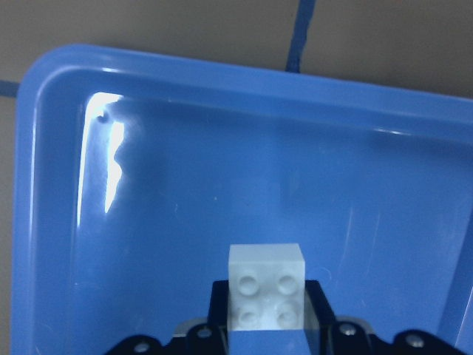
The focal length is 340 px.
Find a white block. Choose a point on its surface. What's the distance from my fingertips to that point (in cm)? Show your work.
Where the fingertips would meet: at (265, 301), depth ~ 16.0 cm
White block: at (267, 273), depth ~ 14.1 cm
Ahead = object depth - fingertip depth = 14.1 - 16.0 = -1.9 cm
Right of the fingertips ~ -0.1 cm
Down from the fingertips ~ -1.9 cm
Total distance = sqrt(ahead**2 + right**2 + down**2) = sqrt((-1.9)**2 + (-0.1)**2 + (-1.9)**2) = 2.7 cm
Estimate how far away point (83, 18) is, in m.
0.209
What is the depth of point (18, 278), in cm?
20.6
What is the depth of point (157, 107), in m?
0.218
